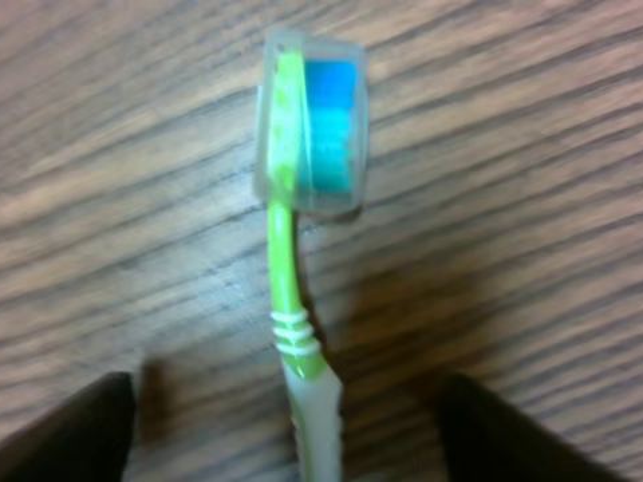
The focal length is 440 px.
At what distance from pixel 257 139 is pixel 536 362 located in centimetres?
8.2

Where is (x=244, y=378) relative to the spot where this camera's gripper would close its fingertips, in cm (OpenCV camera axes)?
(-0.9, -0.2, 0.8)

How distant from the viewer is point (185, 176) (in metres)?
0.103

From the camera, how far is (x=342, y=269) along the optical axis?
0.338 ft

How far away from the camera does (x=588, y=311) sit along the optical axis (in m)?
0.103

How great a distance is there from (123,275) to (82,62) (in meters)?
0.055

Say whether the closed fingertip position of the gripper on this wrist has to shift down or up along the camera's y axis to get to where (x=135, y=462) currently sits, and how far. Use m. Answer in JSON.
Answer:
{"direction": "down", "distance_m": 0.020}

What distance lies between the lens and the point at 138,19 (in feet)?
0.341

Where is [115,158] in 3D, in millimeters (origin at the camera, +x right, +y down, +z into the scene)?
(-51, -20, 103)

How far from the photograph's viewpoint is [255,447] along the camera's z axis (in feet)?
0.336

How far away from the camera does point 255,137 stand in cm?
10.3

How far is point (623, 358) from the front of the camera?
0.337ft

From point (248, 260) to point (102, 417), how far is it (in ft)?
0.147

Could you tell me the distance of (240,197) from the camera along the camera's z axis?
10.3cm

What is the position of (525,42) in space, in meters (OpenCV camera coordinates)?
(0.047, -0.046, 0.104)

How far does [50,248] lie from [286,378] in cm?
6.7

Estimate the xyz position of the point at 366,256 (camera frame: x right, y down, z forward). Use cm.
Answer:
(1.0, 0.4, 10.3)

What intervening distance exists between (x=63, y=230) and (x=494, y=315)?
10.6 cm

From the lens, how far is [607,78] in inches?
4.08

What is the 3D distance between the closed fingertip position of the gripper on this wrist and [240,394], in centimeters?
1.3

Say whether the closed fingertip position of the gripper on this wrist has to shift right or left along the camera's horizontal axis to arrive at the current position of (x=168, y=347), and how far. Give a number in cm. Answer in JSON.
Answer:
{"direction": "left", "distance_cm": 2.8}

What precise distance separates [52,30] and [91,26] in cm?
1.0
